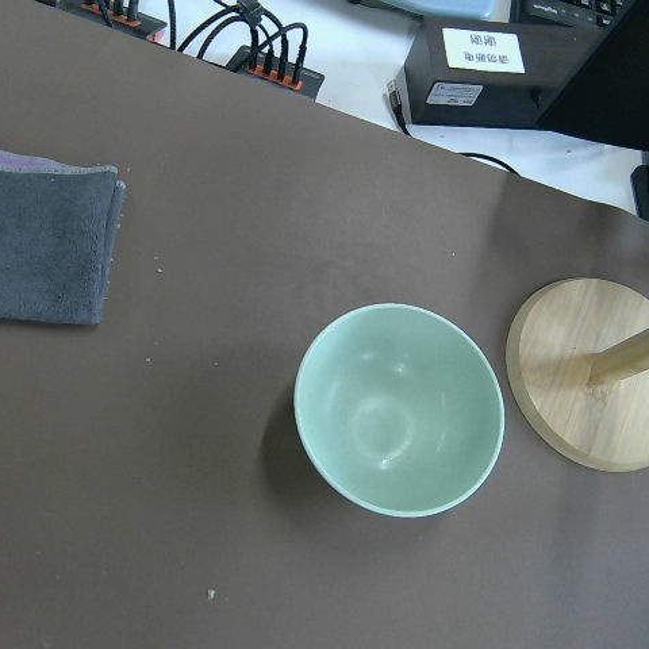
Prompt: Is it true that the grey cloth at 18,235 is anywhere but the right half of the image?
A) no B) yes
Response: B

Prompt: Which way does the grey cloth at 18,235 travel if it's shoved inward, toward the photo's middle, right or left?
A) right B) left
Response: A

